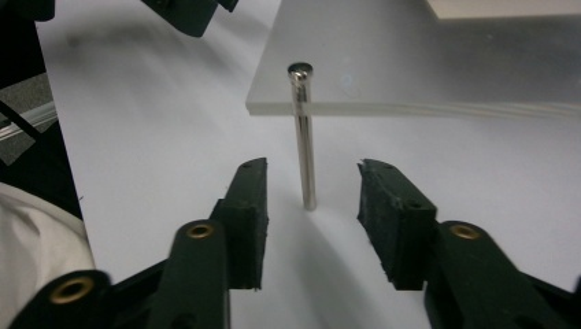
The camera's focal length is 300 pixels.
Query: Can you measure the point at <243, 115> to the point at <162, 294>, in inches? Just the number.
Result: 5.4
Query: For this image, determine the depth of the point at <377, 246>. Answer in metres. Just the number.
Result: 0.084
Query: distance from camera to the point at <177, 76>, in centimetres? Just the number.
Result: 20.4
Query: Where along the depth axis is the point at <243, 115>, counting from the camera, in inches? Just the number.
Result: 7.0
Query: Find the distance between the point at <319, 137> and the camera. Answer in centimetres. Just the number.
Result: 16.3
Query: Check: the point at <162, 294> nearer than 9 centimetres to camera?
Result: Yes
